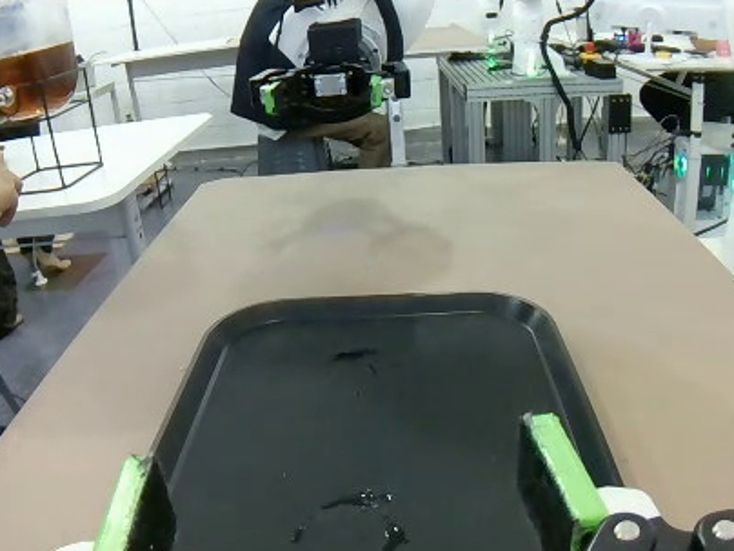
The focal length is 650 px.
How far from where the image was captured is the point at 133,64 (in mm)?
3227

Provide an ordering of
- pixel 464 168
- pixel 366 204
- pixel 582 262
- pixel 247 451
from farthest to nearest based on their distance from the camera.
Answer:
pixel 464 168 > pixel 366 204 > pixel 582 262 > pixel 247 451

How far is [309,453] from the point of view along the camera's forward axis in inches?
15.34

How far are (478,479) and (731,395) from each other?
0.648 feet

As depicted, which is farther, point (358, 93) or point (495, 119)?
point (495, 119)

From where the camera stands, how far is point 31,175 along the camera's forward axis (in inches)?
39.63

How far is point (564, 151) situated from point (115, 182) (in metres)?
2.043

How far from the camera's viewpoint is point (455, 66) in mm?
2848

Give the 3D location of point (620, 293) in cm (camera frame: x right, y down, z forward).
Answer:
(22.0, 1.6, 54.1)

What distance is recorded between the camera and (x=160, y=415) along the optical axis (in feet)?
1.405

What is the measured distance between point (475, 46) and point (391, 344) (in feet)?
9.285

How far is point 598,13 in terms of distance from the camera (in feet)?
7.887

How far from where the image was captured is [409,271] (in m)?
0.609

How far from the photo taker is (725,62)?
2.185 meters

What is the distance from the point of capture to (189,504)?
0.351m

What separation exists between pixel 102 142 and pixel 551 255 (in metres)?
0.904

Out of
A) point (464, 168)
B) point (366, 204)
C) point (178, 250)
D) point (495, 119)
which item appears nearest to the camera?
point (178, 250)

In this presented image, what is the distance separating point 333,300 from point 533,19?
86.19 inches

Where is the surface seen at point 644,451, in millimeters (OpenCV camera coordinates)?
(170, 107, 366)

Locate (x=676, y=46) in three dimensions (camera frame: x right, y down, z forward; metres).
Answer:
(1.232, -0.900, 2.291)

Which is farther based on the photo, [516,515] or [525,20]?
[525,20]

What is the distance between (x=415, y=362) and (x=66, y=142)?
40.29 inches

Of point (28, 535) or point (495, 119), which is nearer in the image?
point (28, 535)
